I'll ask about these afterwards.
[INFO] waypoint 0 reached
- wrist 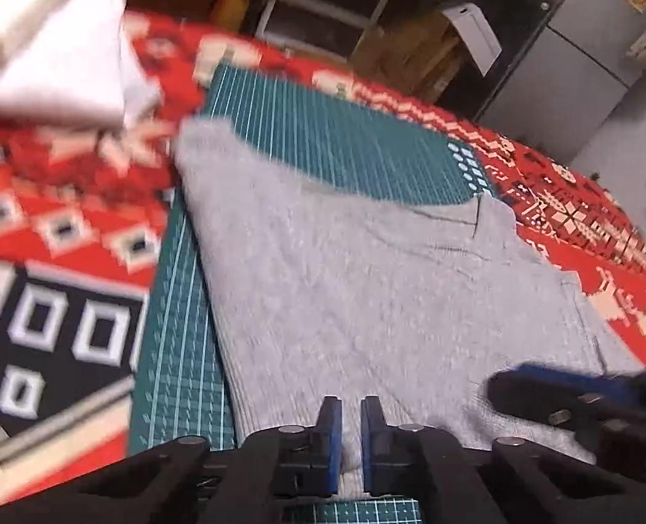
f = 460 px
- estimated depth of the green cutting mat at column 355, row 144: 40 cm
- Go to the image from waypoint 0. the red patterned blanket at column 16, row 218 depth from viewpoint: 21 cm
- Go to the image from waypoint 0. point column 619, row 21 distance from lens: 128 cm
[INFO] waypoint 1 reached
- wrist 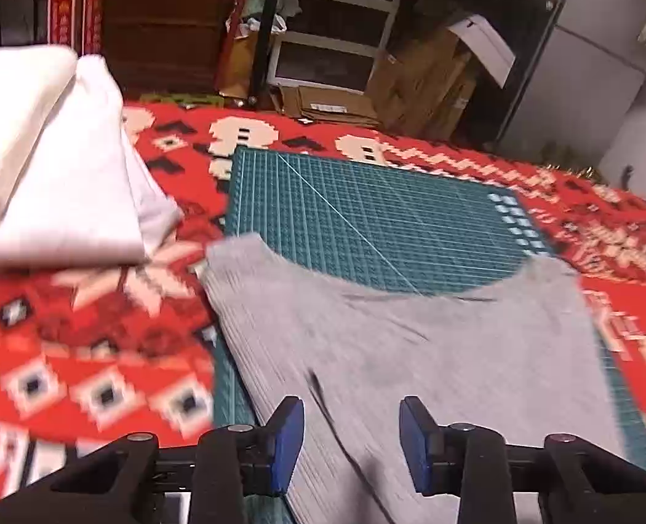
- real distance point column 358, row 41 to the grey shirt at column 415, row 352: 177 cm
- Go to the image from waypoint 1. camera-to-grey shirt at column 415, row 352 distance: 26 cm
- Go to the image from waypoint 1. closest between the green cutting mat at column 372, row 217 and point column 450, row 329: point column 450, row 329
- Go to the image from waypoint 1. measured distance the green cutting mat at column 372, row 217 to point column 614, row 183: 182 cm
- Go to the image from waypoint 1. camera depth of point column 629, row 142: 159 cm
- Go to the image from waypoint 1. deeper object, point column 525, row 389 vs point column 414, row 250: point column 414, row 250
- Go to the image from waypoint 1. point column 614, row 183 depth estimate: 169 cm
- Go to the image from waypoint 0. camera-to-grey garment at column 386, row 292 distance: 26 cm
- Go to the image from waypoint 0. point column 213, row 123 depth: 29 cm
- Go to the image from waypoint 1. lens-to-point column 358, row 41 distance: 173 cm
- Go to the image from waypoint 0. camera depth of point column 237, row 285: 22 cm
